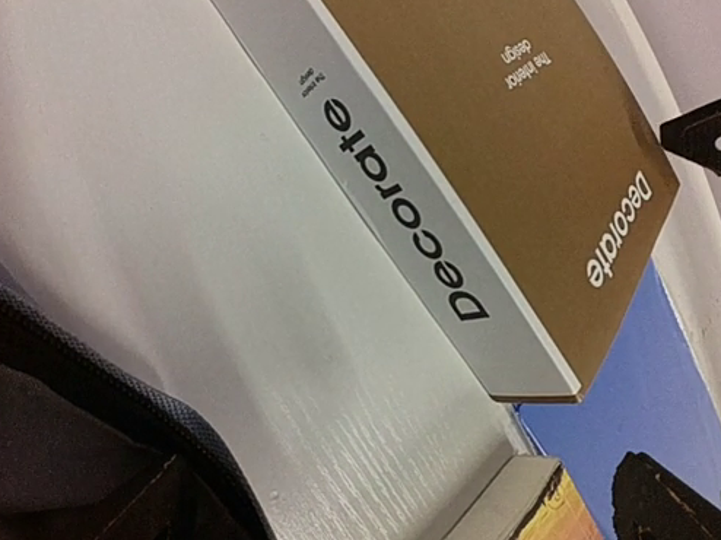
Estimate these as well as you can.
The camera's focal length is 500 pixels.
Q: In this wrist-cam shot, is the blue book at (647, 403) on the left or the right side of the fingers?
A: right
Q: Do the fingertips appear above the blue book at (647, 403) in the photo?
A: no
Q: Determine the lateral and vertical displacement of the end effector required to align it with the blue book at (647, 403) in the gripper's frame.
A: right: 13.0cm; down: 10.2cm
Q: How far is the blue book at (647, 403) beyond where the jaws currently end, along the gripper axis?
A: 11.6cm
